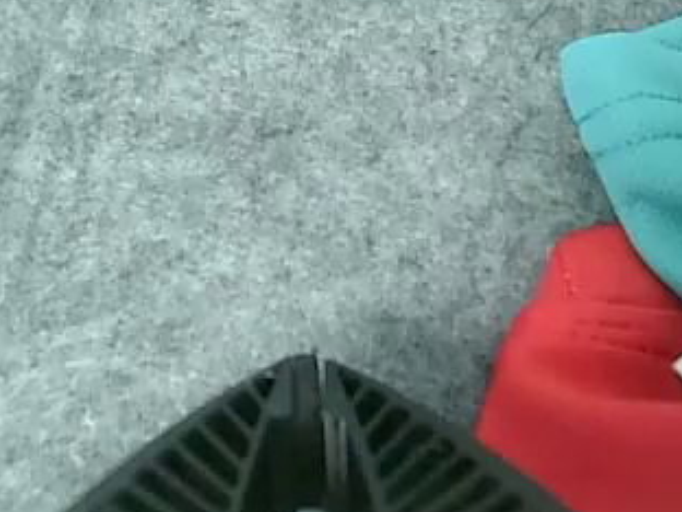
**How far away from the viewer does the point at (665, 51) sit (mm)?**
157

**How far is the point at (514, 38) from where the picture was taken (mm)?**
170

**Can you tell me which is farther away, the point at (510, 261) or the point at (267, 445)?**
point at (510, 261)

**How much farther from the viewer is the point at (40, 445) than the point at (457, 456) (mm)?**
45

